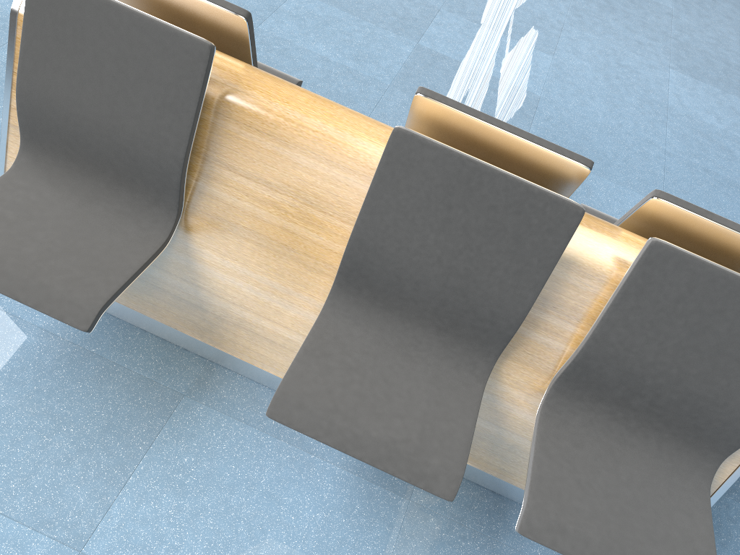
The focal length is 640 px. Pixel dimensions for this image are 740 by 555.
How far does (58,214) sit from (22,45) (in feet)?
1.43

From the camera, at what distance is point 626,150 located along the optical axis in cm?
338

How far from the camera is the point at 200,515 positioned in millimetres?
1714

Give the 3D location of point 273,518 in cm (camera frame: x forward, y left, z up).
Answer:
(176, 26, -66)

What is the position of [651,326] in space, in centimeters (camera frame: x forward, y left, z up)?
(156, -68, -12)

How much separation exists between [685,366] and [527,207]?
0.56 meters

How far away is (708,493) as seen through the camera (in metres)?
1.69

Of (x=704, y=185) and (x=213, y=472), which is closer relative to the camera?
(x=213, y=472)

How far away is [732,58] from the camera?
176 inches

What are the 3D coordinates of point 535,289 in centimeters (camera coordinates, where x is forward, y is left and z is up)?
(158, -41, -3)

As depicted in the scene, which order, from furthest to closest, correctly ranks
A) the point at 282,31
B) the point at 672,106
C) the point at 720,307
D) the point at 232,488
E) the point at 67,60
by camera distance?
the point at 672,106
the point at 282,31
the point at 232,488
the point at 67,60
the point at 720,307

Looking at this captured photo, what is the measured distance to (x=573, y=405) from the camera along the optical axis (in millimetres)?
1730

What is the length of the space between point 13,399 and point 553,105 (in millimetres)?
2918

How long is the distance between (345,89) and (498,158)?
1.56 meters

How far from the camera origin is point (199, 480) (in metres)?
1.77

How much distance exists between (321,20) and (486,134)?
2.13 metres

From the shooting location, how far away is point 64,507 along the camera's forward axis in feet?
5.40

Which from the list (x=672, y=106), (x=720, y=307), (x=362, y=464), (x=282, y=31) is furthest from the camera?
(x=672, y=106)

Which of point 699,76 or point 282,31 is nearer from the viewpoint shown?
point 282,31

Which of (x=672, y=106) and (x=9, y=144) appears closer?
(x=9, y=144)

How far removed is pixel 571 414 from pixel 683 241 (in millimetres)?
552

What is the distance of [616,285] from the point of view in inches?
63.2

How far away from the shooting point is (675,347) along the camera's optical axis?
1.56 metres
